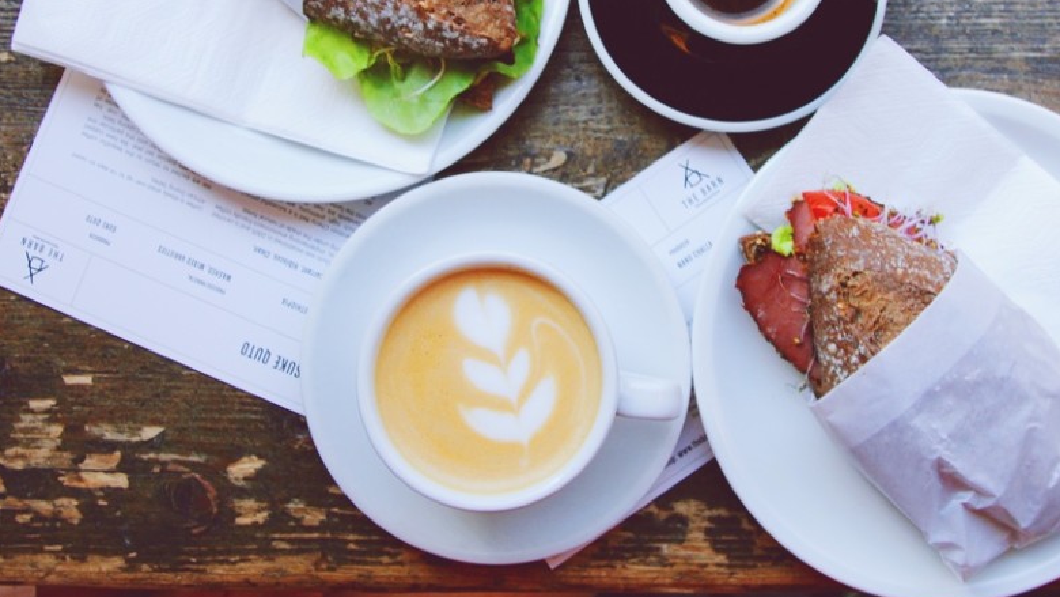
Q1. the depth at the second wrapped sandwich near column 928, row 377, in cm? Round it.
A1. 52 centimeters.

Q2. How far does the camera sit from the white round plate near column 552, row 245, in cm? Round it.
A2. 55 centimeters.

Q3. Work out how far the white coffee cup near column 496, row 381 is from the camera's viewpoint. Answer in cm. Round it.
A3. 52 centimeters.

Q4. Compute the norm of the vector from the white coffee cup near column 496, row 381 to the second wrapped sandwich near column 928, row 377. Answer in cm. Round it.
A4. 16 centimeters.

